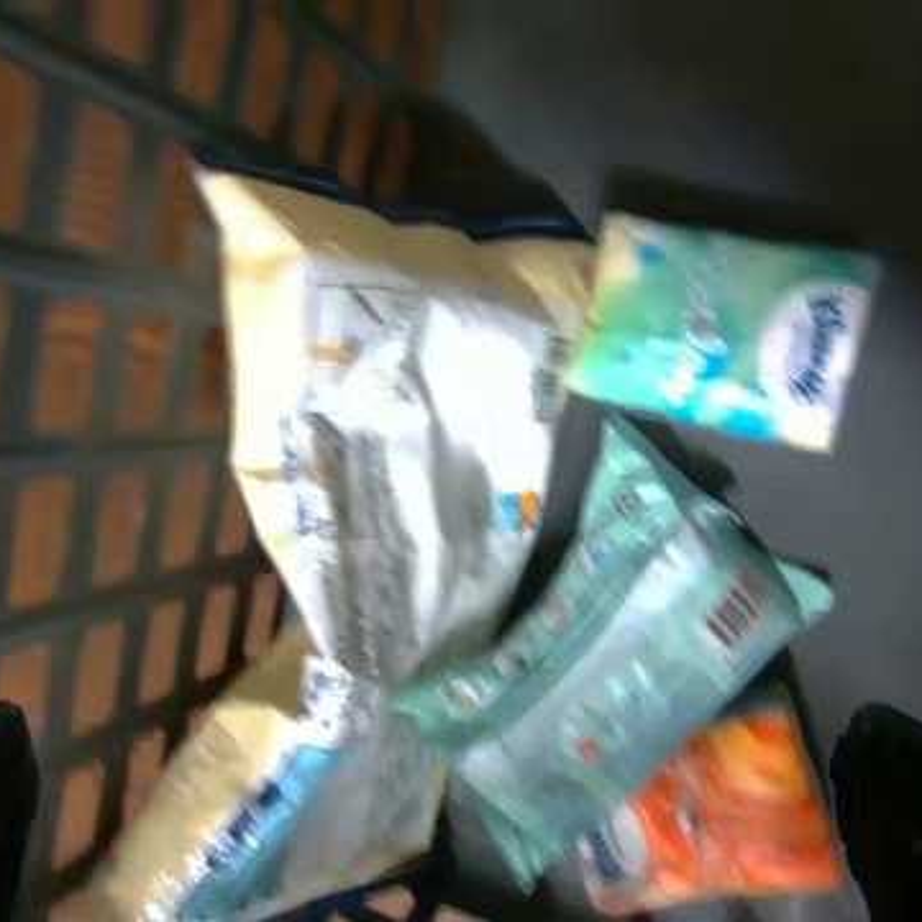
Q1. Would a sideways shift to the camera's right take the gripper away from or toward the teal pouch?
A1. toward

Q2. If a gradient fades the image to black at its top edge, which of the orange packet at (x=744, y=795) or the teal pouch would be dimmed more?
A2. the teal pouch

Q3. Does the teal pouch lie within pixel columns width / 2 to width?
A3. yes

